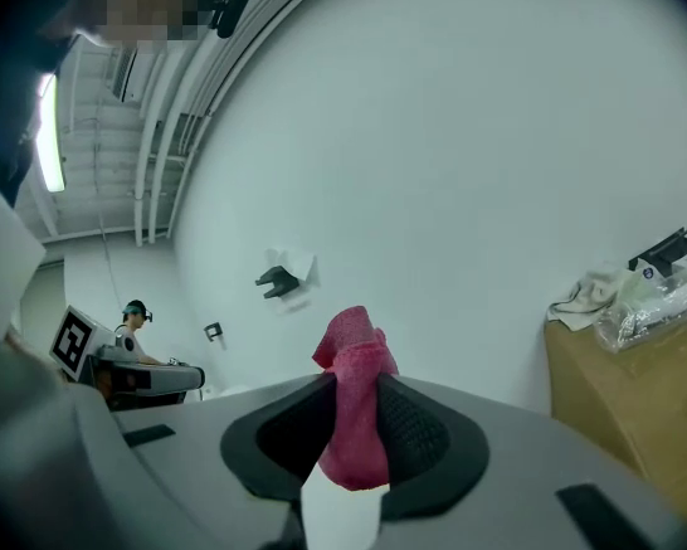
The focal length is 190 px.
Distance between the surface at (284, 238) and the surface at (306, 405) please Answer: Somewhere around 0.751 meters.
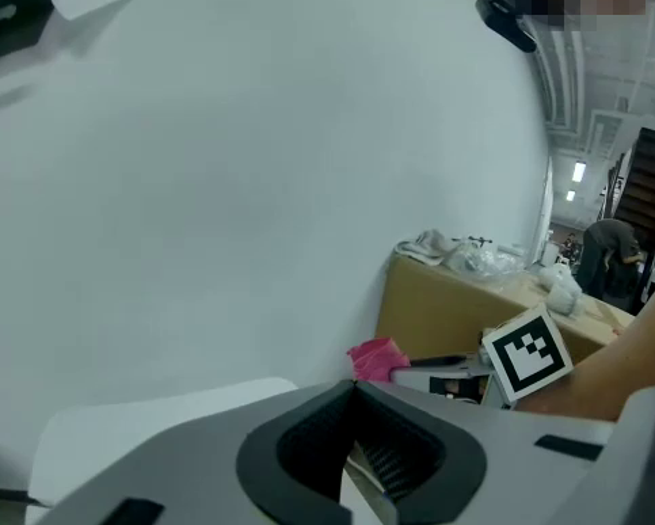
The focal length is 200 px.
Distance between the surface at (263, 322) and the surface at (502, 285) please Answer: Somewhere around 0.496 meters.
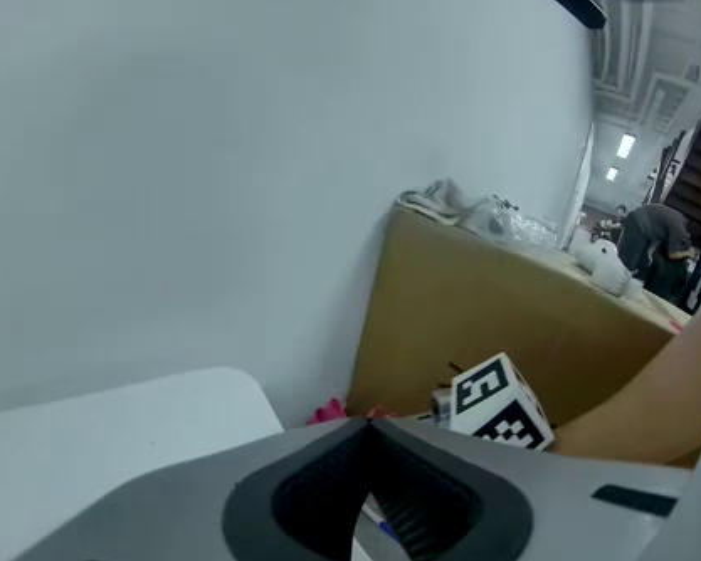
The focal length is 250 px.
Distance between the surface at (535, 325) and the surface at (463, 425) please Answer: Somewhere around 0.207 meters.
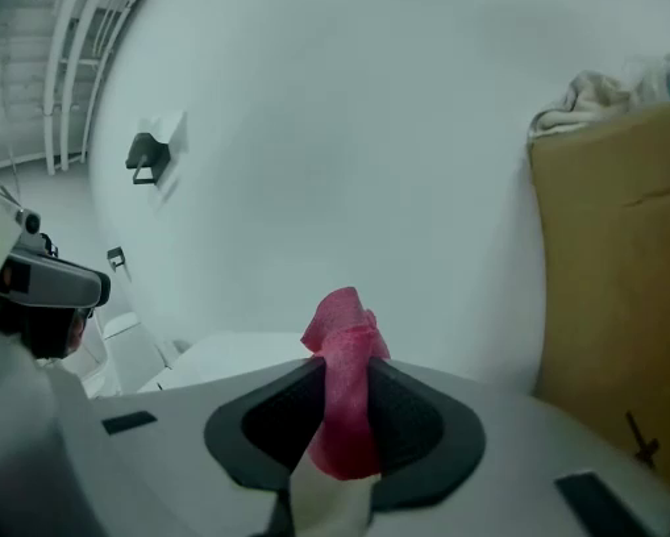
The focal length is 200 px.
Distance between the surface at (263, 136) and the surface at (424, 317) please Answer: Somewhere around 0.428 meters.
